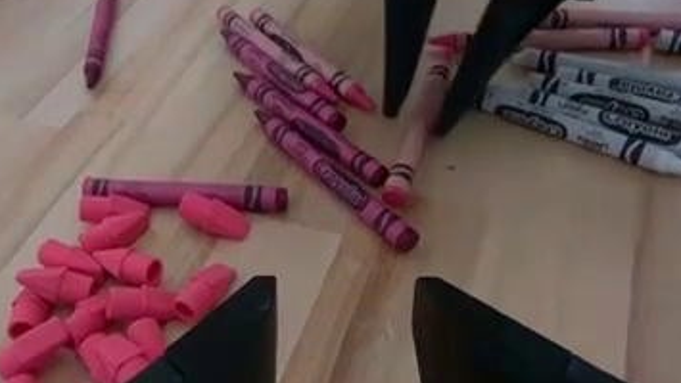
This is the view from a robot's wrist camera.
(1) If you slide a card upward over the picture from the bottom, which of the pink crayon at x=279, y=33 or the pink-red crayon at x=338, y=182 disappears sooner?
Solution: The pink-red crayon
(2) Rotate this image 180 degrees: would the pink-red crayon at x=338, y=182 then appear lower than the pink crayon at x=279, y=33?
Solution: No
